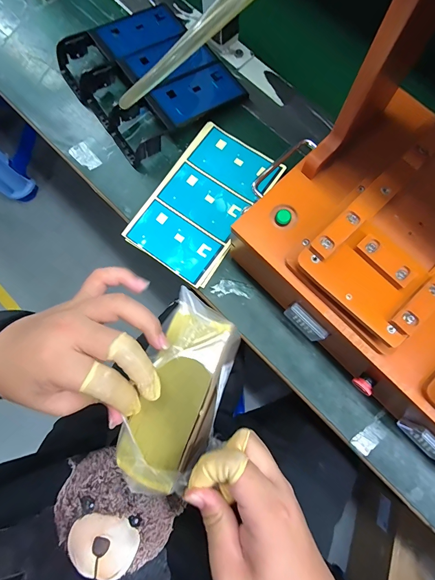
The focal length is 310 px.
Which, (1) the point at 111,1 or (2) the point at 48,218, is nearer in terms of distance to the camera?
(1) the point at 111,1

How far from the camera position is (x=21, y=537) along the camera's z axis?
223mm

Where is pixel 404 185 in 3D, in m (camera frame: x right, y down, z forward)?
(0.183, -0.103, 0.308)

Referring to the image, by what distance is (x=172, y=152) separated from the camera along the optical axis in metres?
0.499

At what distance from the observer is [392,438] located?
403 mm

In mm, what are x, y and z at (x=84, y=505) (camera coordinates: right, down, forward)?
(-116, 188, 275)

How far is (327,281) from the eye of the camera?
0.294m

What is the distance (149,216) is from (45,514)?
361mm

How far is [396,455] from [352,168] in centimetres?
35.7

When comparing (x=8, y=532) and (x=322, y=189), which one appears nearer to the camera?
(x=8, y=532)

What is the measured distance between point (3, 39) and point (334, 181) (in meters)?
0.656

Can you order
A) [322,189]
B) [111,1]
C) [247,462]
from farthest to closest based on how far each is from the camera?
[111,1] > [322,189] > [247,462]

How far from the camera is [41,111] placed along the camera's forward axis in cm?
53.8

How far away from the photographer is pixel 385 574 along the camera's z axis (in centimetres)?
81.8

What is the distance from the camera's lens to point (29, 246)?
156.0 centimetres

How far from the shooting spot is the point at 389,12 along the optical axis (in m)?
0.210

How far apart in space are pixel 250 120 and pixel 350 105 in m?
0.264

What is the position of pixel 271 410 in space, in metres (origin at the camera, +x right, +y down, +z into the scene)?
(0.102, 0.228, 0.594)

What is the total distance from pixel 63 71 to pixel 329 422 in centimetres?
69.1

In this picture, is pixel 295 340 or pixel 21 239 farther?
pixel 21 239

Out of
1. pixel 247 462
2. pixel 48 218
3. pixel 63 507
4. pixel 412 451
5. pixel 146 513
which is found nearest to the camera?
pixel 247 462

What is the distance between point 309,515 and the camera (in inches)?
17.86

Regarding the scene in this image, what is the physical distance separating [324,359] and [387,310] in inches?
6.25
